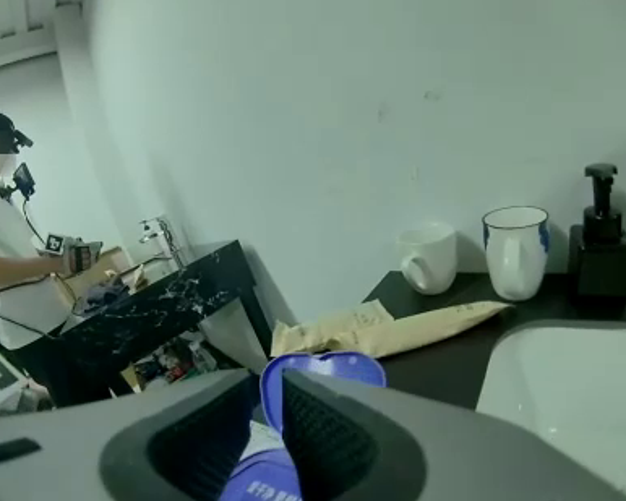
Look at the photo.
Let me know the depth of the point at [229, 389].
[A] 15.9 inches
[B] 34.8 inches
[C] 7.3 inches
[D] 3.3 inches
[D] 3.3 inches
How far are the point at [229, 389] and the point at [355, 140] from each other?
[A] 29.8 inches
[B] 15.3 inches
[B] 15.3 inches
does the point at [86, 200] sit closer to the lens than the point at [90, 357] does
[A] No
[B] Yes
[A] No
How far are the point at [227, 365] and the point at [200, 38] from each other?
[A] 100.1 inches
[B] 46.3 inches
[B] 46.3 inches
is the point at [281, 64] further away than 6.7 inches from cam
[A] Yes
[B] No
[A] Yes
